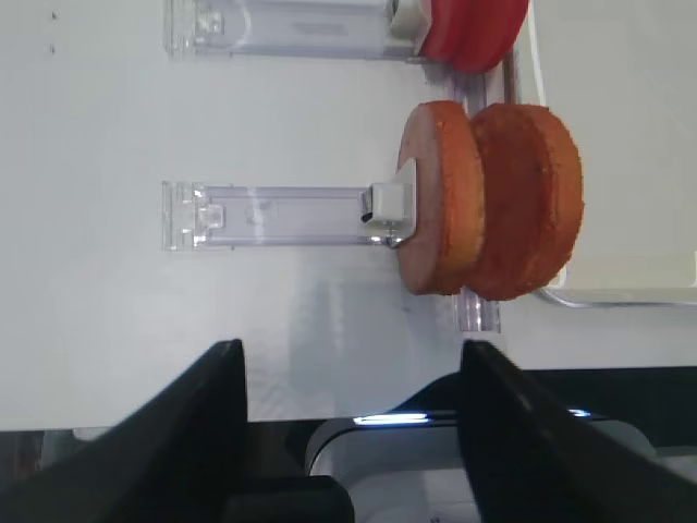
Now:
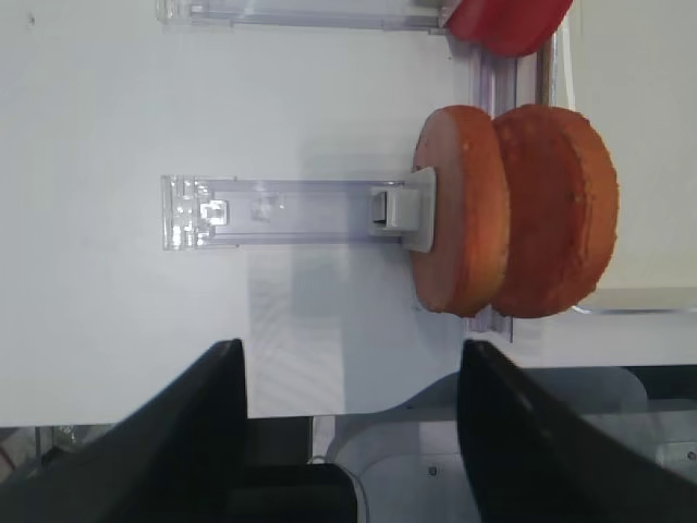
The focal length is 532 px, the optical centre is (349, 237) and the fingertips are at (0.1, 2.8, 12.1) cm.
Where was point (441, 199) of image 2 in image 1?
[421, 184]
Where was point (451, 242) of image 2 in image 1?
[432, 218]
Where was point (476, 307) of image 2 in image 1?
[459, 279]
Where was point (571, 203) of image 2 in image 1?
[538, 174]
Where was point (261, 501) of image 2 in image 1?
[257, 509]
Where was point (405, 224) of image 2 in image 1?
[391, 214]
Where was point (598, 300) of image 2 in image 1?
[579, 294]
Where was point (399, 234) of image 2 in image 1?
[387, 232]
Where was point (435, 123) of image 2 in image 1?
[413, 120]
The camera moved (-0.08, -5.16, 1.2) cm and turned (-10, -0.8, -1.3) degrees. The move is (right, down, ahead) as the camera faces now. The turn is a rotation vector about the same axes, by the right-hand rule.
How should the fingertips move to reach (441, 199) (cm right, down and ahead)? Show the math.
Match in image 1: (421, 184)
Lens distortion: small
Without the rotation = (421, 184) rotated by (10, 0.8, 1.3) degrees = (433, 89)
Shift in y = 89 - 199 = -110 px
Pixels from centre = 89 - 237 = -148 px
Depth = (focal length · move down - pixels from centre · move ahead) / shift = (532 · (-5.16) - (-148) · 1.2) / (-110) = (-2745.12 - (-177.6)) / (-110) = -2567.52 / (-110) = 23.3 cm
Right of the camera = (x - centre x) · depth / focal length = (441 - 349) · 23.3 / 532 = 4.0 cm
Down from the camera = (y - centre y) · depth / focal length = (199 - 237) · 23.3 / 532 = -1.7 cm
Offset = (right, down, depth) - fingertips = (4.0, -1.7, 23.3) - (0.1, 2.8, 12.1) = (3.9, -4.5, 11.2) cm
Between the fingers? no
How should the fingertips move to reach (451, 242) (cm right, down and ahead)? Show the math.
Match in image 1: (432, 218)
Lens distortion: small
Without the rotation = (432, 218) rotated by (10, 0.8, 1.3) degrees = (443, 125)
Shift in y = 125 - 242 = -117 px
Pixels from centre = 125 - 237 = -112 px
Depth = (focal length · move down - pixels from centre · move ahead) / shift = (532 · (-5.16) - (-112) · 1.2) / (-117) = (-2745.12 - (-134.4)) / (-117) = -2610.72 / (-117) = 22.3 cm
Right of the camera = (x - centre x) · depth / focal length = (451 - 349) · 22.3 / 532 = 4.3 cm
Down from the camera = (y - centre y) · depth / focal length = (242 - 237) · 22.3 / 532 = 0.2 cm
Offset = (right, down, depth) - fingertips = (4.3, 0.2, 22.3) - (0.1, 2.8, 12.1) = (4.2, -2.6, 10.2) cm
Between the fingers? no
